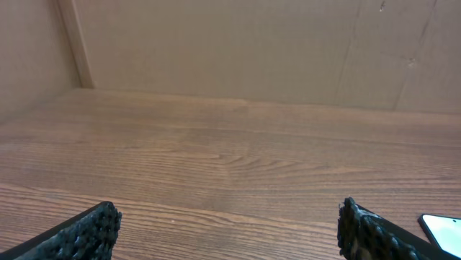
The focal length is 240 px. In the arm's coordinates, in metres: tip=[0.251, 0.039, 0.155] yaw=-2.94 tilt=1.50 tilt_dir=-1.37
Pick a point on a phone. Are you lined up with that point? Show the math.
Phone: at (441, 227)
Spot straight below the gripper: below the picture
Error right in the picture ≈ 0.259 m
Error up in the picture ≈ 0.118 m
Picture right, in the arm's axes = (cos(yaw), sin(yaw)) = (cos(-2.94), sin(-2.94)) = (-0.980, -0.200)
Picture up, in the arm's axes = (-sin(yaw), cos(yaw)) = (0.200, -0.980)
Move = error right · picture right + error up · picture up = 0.259 · (-0.980, -0.200) + 0.118 · (0.200, -0.980) = (-0.230, -0.167) m
New position = tip + move = (0.251, 0.039) + (-0.230, -0.167) = (0.021, -0.128) m
Distance to move = √((-0.230)² + (-0.167)²) = 0.284 m
Lined up (within 0.02 m)? 0.284 ≥ 0.02, so no
